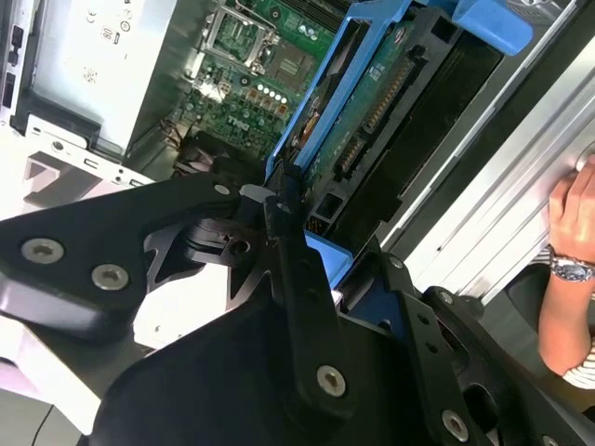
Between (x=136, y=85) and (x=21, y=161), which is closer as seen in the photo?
(x=136, y=85)

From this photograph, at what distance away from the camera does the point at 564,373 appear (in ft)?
2.23

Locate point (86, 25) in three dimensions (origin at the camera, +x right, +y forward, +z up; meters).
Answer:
(-0.146, 0.255, 0.136)

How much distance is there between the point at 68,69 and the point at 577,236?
0.59 m

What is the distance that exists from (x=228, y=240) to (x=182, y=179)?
0.02 m

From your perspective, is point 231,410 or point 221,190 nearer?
point 231,410

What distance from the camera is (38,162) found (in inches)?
16.67

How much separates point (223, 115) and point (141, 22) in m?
0.17

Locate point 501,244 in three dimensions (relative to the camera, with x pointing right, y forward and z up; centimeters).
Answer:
(30.4, 54.2, -3.6)

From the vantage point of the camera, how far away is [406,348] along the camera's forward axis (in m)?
0.09

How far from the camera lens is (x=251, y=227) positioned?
0.12m

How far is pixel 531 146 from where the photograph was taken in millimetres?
467

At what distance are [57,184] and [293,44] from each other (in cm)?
28.7

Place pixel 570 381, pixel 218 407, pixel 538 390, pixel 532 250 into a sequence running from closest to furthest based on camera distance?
pixel 218 407, pixel 538 390, pixel 532 250, pixel 570 381

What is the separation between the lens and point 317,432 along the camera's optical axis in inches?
2.44

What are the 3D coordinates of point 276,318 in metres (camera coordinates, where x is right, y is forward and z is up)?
(-0.004, 0.080, -0.021)

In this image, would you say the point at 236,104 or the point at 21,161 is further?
the point at 21,161

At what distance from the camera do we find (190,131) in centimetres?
40.8

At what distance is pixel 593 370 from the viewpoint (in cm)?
63.9

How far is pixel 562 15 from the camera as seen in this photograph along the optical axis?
0.24 m

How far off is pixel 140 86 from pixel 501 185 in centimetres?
45.5

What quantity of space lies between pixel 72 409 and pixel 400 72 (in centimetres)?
11.9

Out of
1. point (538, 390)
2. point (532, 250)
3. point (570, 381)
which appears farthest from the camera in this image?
point (570, 381)
